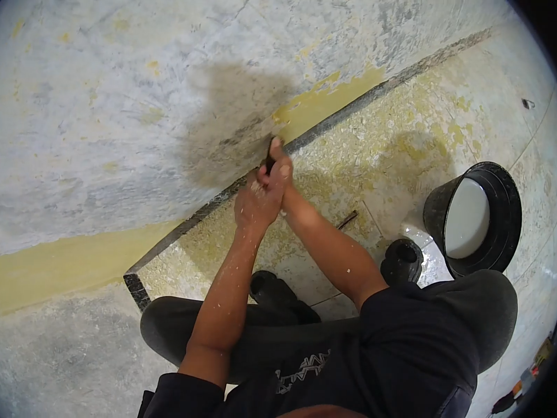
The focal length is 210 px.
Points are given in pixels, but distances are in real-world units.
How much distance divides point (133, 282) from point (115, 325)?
261 mm

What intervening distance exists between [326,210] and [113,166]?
1.680ft

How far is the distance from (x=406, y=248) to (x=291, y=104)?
17.70 inches

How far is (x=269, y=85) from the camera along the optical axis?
0.827 feet

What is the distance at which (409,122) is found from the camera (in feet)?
1.578

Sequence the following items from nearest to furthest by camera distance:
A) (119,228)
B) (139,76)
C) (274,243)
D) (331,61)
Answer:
(139,76)
(331,61)
(119,228)
(274,243)

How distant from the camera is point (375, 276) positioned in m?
0.330

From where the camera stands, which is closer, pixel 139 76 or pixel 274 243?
pixel 139 76

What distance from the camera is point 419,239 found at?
506mm

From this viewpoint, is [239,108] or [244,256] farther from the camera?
[244,256]

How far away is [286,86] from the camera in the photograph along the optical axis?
270 millimetres

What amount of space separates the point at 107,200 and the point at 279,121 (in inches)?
12.97

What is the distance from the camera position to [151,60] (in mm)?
121

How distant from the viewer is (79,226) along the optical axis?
257mm

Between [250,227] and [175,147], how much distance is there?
184mm

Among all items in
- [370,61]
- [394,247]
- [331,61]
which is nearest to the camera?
[331,61]

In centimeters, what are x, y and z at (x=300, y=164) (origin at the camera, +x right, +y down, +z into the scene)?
(6.3, -12.4, 59.4)

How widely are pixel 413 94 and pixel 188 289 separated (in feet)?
3.511

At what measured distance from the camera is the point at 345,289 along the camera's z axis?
37.0 centimetres

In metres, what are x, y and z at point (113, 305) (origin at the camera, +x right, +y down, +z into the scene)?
(-0.750, 0.456, 0.695)

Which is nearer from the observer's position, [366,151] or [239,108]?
[239,108]

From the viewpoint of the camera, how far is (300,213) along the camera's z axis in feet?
1.283

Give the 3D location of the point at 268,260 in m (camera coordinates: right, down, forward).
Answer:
(-0.031, 0.161, 0.654)
